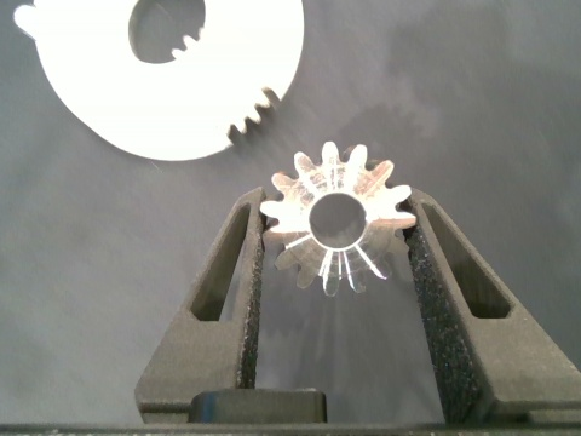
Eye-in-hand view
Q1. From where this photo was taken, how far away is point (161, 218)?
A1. Approx. 217 millimetres.

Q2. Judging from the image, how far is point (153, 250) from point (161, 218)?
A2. Approx. 18 millimetres.

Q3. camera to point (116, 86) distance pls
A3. Approx. 207 millimetres.

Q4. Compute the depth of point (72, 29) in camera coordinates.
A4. Approx. 207 millimetres.

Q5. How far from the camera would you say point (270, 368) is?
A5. Approx. 213 millimetres.

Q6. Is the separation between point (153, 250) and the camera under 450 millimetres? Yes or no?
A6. Yes.

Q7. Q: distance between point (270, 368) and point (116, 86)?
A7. Approx. 171 millimetres.

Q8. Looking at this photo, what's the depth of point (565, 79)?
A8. Approx. 195 millimetres.

